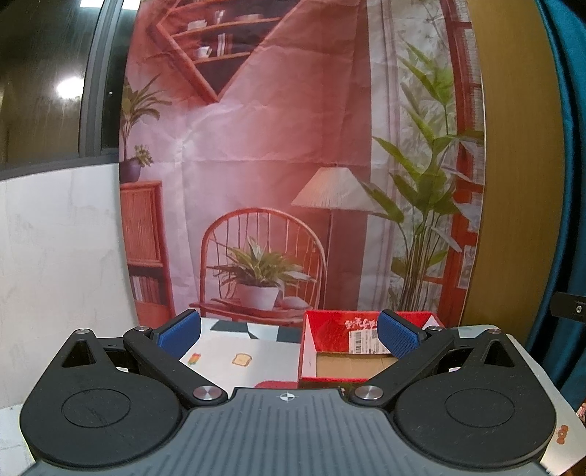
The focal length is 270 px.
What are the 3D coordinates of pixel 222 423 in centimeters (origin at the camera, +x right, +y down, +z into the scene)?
(-1.4, 3.8, 4.9)

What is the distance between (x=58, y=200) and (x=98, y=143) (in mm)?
369

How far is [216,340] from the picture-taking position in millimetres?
687

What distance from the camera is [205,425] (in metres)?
0.048

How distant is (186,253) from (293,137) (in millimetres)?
514

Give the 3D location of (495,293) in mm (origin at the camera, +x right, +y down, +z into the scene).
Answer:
(699, 157, 719)

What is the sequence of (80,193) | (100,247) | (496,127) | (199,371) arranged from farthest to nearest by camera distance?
(100,247) → (80,193) → (496,127) → (199,371)

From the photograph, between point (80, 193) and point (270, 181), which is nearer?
point (270, 181)

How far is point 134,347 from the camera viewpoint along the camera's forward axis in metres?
0.078

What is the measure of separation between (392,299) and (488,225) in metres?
0.412

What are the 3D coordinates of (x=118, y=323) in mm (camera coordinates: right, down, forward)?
(-795, 360, 1069)

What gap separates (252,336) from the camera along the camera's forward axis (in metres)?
0.715

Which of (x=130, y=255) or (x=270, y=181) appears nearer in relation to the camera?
(x=270, y=181)

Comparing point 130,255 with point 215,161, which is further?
point 130,255

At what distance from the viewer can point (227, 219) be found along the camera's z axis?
33.08 inches

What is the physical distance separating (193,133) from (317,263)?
0.573 meters

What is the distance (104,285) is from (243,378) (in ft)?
2.789

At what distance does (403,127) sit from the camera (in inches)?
27.39

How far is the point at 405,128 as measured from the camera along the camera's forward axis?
27.39 inches

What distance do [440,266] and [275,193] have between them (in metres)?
0.569

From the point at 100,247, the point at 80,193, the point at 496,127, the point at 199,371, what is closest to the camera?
the point at 199,371

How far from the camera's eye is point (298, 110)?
0.725 m

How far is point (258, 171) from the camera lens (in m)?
0.789
